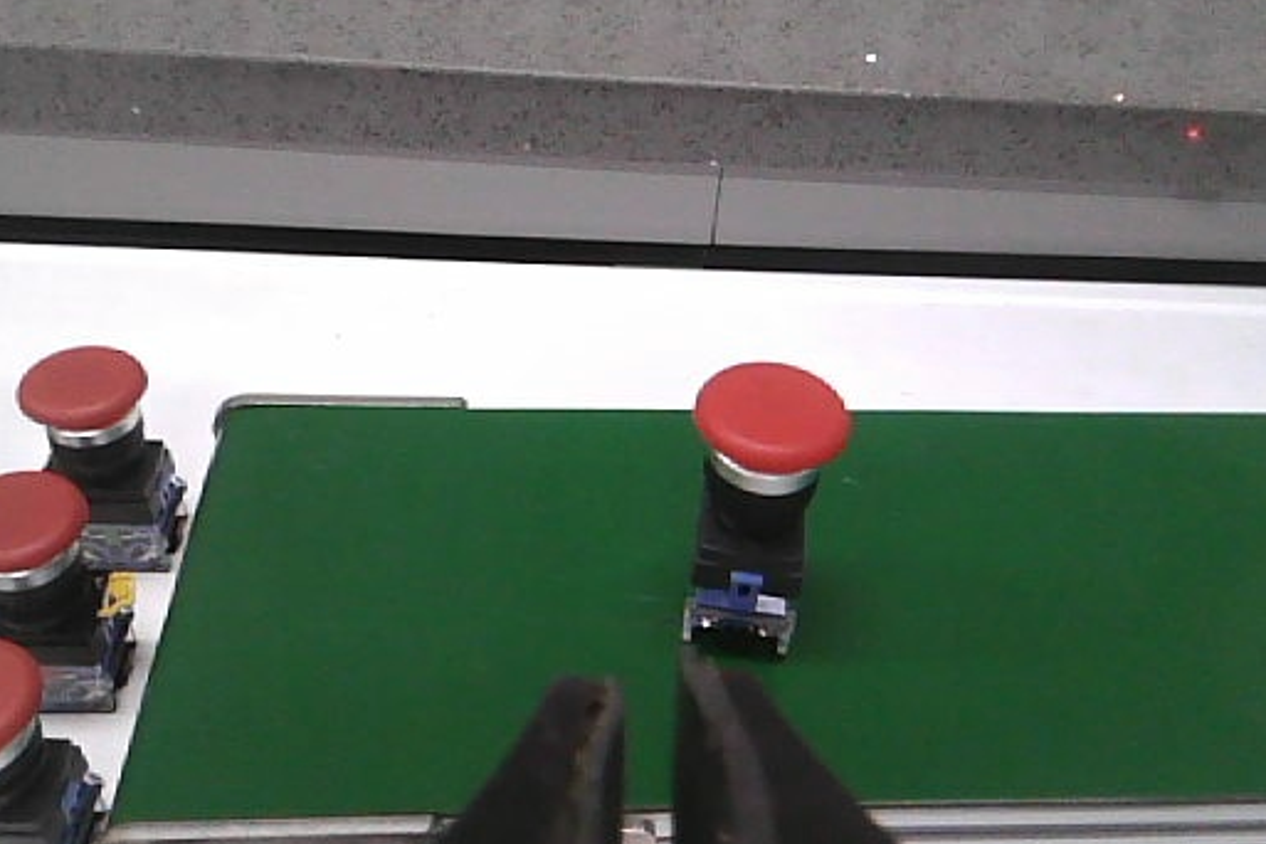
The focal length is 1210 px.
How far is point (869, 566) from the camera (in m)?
0.358
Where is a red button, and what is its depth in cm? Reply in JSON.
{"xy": [768, 415], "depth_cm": 29.2}
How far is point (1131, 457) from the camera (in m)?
0.402
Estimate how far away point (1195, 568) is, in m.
0.367
